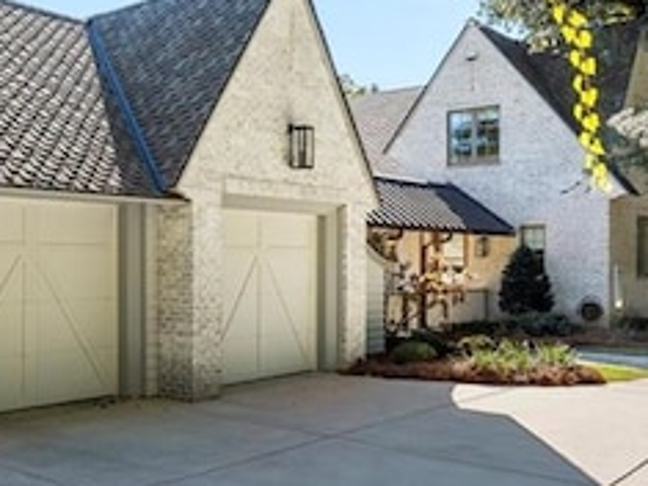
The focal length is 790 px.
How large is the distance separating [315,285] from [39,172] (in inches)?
252

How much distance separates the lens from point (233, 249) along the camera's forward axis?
12.3 metres

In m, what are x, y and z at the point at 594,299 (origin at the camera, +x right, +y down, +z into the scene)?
(6.34, 1.45, 22.08)

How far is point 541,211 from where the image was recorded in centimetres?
2292

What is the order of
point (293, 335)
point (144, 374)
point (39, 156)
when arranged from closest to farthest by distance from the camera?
point (39, 156) → point (144, 374) → point (293, 335)

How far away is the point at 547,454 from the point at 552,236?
14.6 m

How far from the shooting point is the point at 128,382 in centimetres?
1088

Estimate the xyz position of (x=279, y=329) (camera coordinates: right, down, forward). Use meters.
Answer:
(-0.82, 1.45, 13.34)

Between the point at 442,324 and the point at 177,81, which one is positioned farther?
the point at 442,324

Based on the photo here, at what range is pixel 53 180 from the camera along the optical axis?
8.98 metres

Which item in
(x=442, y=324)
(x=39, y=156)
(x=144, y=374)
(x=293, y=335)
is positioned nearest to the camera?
(x=39, y=156)

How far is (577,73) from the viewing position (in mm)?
5576

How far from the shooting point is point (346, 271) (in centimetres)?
1437

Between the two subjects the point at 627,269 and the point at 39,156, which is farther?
the point at 627,269

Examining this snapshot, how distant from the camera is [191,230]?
35.2 ft

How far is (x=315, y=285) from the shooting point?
46.9ft

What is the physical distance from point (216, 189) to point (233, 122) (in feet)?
3.57

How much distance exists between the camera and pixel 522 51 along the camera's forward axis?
24117 mm

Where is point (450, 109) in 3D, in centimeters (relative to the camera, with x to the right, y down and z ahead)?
(328, -379, 2437)

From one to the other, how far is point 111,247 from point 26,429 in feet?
10.6

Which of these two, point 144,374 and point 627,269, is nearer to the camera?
point 144,374

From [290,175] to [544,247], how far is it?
1176 cm

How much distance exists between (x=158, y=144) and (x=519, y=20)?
13798 mm
